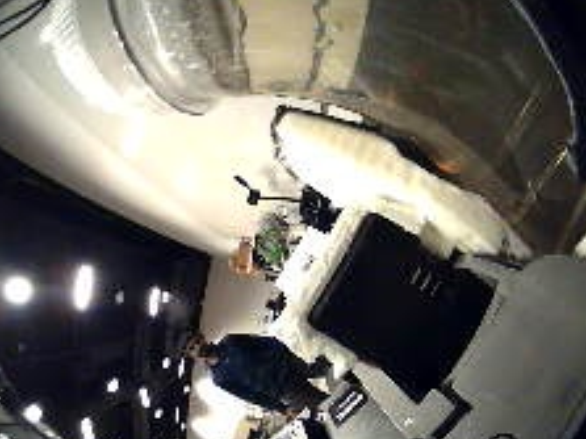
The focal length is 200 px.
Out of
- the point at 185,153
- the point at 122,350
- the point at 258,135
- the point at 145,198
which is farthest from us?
the point at 122,350

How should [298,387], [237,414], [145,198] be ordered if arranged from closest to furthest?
[298,387]
[145,198]
[237,414]

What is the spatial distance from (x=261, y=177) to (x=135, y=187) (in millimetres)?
1388

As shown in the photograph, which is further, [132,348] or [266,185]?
[132,348]

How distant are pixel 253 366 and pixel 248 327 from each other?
4985 mm

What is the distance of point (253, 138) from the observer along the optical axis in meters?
0.877

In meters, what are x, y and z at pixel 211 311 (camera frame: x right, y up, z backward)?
(-2.603, -2.975, -5.821)

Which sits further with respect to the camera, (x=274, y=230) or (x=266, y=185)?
(x=274, y=230)

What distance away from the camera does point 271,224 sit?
1575 mm

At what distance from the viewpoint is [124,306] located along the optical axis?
3083 mm

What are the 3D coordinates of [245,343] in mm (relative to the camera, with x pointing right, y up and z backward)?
(-365, -997, -1429)

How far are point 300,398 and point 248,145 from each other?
1718mm

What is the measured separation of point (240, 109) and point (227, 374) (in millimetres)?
1692

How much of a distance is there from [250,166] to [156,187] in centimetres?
107.4

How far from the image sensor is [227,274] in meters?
6.111

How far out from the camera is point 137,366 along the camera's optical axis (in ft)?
9.898

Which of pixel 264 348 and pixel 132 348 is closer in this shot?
pixel 264 348

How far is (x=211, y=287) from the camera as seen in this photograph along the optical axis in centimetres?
603.9

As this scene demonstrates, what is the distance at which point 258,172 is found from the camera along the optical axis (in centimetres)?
116.3

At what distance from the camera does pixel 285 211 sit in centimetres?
171.5

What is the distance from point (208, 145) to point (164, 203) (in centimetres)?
146.8

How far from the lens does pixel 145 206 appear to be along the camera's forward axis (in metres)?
2.197

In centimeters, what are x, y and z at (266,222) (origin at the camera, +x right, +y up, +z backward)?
(-20.5, -1.9, -158.9)
